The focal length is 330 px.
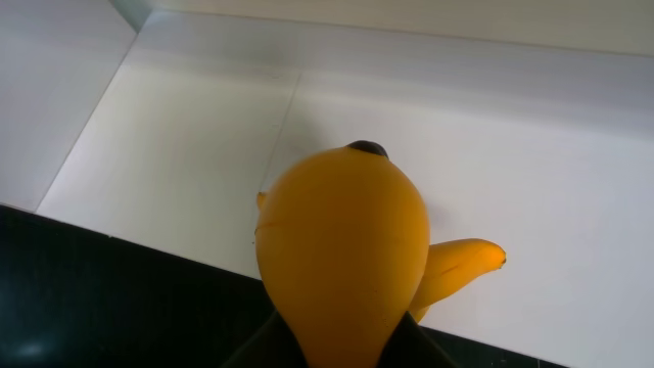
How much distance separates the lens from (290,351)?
0.06 metres

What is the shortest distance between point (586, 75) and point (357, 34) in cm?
15.3

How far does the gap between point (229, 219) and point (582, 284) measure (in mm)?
199

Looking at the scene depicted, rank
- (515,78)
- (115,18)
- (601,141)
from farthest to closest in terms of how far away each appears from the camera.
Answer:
(115,18)
(515,78)
(601,141)

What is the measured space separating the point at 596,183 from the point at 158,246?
26.3 centimetres

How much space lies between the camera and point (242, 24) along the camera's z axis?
27.5cm

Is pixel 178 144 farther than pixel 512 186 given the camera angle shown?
Yes

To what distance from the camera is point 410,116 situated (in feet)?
0.71

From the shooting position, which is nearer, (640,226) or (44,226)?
(640,226)

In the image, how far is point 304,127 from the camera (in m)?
0.23

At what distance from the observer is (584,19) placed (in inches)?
7.75

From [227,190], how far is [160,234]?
0.168 ft

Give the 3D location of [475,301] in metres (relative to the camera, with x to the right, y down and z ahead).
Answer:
(0.081, 0.060, 0.171)

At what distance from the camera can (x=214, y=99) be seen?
9.88 inches

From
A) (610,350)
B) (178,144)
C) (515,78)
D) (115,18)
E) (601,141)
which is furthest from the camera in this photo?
(115,18)

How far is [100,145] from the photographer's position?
0.25 metres

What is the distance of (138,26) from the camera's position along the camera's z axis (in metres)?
0.29

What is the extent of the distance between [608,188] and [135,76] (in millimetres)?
341

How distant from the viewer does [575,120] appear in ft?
0.65

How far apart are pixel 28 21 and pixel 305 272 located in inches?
10.86

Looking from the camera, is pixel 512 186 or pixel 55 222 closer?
pixel 512 186

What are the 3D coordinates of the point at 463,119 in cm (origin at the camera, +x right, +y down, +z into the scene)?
(9.2, -4.2, 21.1)

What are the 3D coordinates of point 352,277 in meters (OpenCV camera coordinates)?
(0.007, 0.019, 0.070)
